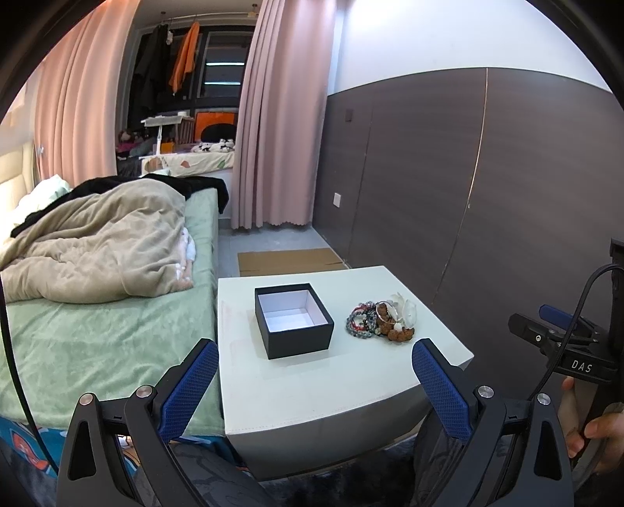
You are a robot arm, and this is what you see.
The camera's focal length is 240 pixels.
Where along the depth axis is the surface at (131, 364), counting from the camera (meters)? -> 0.280 m.
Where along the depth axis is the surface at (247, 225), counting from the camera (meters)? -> 1.811 m.
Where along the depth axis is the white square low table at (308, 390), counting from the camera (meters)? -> 0.309 m.
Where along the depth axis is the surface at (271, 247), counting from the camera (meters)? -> 1.710 m.
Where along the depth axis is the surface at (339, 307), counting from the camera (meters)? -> 0.489 m.
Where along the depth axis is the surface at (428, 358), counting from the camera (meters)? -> 0.091 m.
